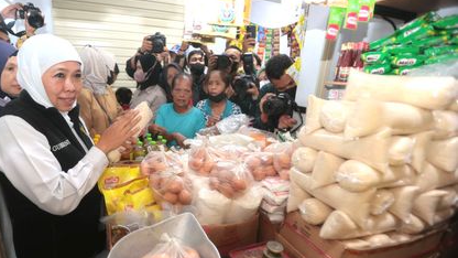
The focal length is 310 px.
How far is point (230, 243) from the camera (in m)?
1.132
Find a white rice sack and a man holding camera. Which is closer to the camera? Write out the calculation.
White rice sack: at (402, 89), depth ≈ 87.5 cm
Man holding camera: at (276, 97), depth ≈ 180.0 cm
Compare the depths: 87.5 < 180.0
Answer: white rice sack
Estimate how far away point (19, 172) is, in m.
0.943
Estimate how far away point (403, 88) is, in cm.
87.4
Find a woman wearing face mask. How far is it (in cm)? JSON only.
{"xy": [97, 90], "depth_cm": 208.9}
